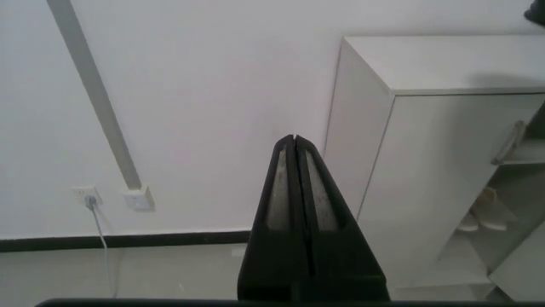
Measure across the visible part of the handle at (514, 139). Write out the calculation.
Physical size ≈ 7.5 cm
Edges: (498, 164), (525, 123)
Apparent size = sqrt((525 - 498)^2 + (164 - 123)^2) = 49 px
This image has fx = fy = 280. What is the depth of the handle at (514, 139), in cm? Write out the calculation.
Depth = focal length * physical size / apparent size = 280 * 7.5 / 49 = 42.9 cm
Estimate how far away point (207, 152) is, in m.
0.715
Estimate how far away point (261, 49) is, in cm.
56.1
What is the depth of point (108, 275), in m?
0.879
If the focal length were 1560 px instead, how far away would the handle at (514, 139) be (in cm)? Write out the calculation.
Depth = focal length * physical size / apparent size = 1560 * 7.5 / 49 = 238.8 cm
